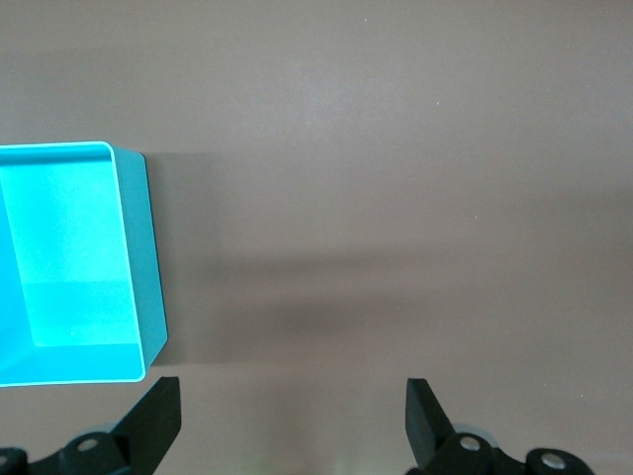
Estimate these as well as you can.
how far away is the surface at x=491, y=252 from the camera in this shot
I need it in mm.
585
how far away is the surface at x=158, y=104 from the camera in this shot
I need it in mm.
544
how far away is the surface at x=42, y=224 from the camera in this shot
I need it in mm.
576
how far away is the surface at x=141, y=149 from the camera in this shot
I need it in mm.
557
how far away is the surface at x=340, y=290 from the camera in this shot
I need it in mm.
599
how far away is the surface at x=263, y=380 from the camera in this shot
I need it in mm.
632
